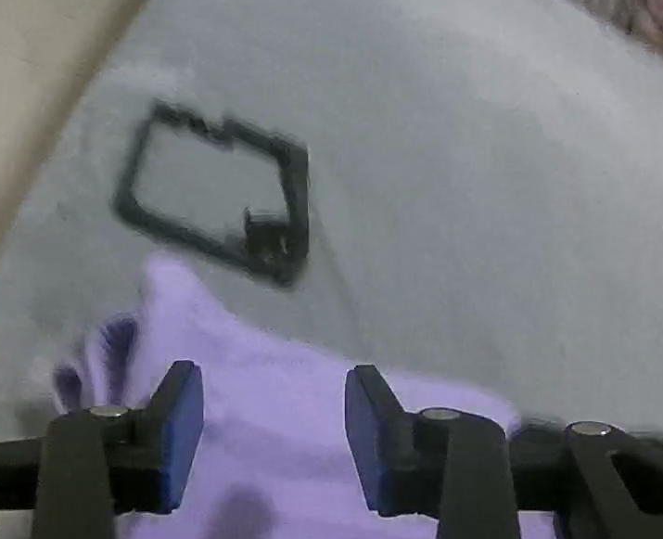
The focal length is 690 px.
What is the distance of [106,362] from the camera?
0.183 metres

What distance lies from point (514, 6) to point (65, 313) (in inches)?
42.56

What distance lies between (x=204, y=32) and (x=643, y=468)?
419 mm

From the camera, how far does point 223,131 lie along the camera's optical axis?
1.142 feet

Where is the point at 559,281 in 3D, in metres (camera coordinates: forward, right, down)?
(0.426, 0.146, 0.009)

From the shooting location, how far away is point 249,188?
0.326 metres

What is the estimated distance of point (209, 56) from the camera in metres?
0.416

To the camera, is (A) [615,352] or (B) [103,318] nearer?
(B) [103,318]

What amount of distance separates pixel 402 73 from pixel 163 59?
241mm

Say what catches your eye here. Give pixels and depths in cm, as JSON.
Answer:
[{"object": "grey carpet", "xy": [454, 131], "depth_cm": 52.7}]

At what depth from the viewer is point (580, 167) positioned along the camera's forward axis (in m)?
0.623

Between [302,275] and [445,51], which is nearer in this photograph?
[302,275]

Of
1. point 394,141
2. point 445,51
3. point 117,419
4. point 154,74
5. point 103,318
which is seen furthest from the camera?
point 445,51

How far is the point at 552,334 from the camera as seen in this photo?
37.4cm

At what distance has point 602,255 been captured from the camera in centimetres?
49.5

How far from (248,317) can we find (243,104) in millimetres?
169

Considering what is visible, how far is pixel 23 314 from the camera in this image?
8.61 inches

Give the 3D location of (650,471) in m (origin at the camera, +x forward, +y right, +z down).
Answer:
(0.086, 0.044, 0.028)
